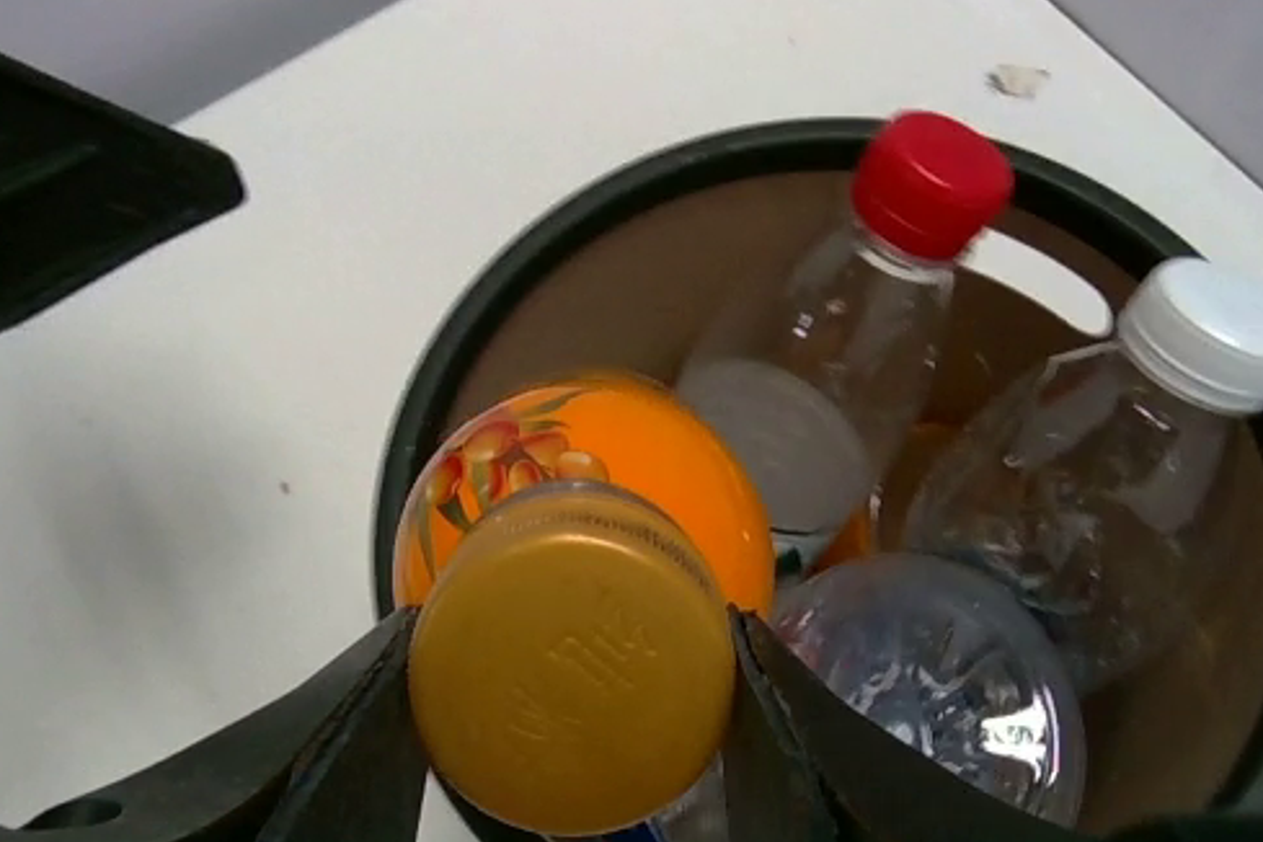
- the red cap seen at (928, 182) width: 1.2 inches
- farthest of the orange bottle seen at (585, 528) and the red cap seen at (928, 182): The red cap
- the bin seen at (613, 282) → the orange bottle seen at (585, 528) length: 6.1 inches
